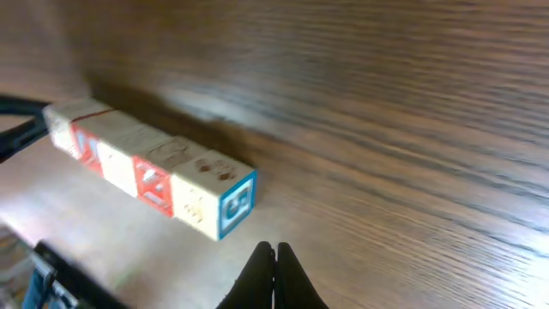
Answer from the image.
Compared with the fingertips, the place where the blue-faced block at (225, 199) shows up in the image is higher.
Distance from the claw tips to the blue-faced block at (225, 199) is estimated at 4cm.
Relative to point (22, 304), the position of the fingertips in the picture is higher.
